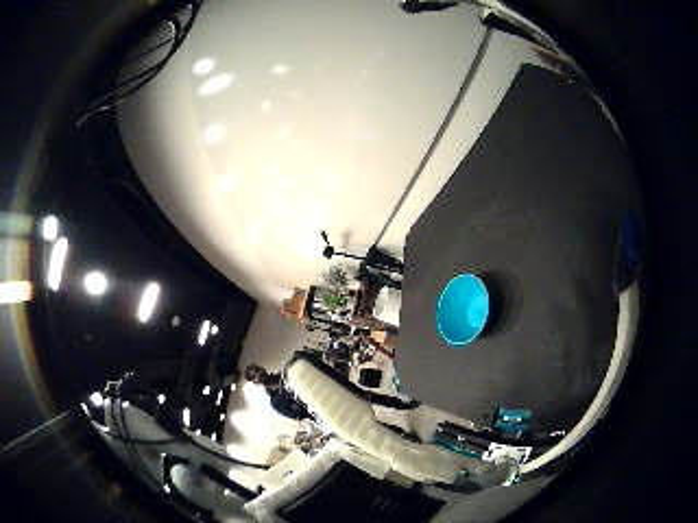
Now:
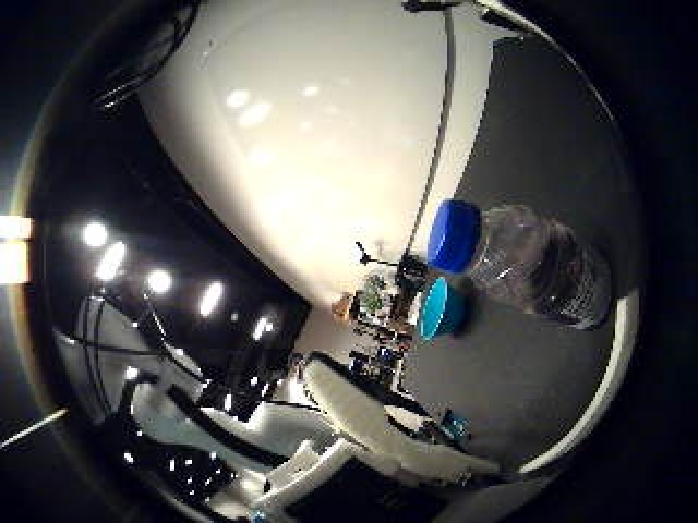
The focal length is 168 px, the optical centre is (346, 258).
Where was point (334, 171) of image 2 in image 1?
[309, 145]
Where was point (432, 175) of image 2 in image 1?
[422, 167]
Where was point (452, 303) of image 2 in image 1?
[490, 303]
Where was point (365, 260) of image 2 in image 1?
[328, 253]
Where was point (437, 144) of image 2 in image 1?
[435, 138]
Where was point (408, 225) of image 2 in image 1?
[385, 216]
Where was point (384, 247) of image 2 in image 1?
[351, 239]
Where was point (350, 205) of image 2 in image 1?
[319, 190]
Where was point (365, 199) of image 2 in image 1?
[339, 183]
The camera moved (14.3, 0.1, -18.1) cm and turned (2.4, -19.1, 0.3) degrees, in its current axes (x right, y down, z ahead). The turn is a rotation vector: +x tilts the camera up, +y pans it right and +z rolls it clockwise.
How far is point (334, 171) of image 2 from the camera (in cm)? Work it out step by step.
Match in image 1: (309, 145)
Lens distortion: too large to triangulate
Depth by eye ≈ 97.3 cm
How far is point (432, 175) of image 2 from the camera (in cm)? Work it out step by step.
Match in image 1: (422, 167)
Lens distortion: too large to triangulate
Depth by eye ≈ 75.8 cm
